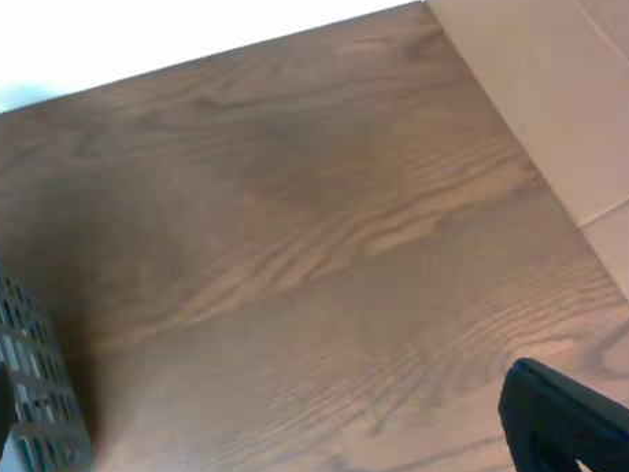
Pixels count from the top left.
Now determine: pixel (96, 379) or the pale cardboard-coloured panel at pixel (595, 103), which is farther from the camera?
The pale cardboard-coloured panel at pixel (595, 103).
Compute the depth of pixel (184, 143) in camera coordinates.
56.8 centimeters.
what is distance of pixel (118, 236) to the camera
51.1 centimeters.
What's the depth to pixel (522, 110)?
62.5 centimeters.
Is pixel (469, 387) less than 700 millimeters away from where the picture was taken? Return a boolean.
True
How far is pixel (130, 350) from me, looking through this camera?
46.7 centimeters.
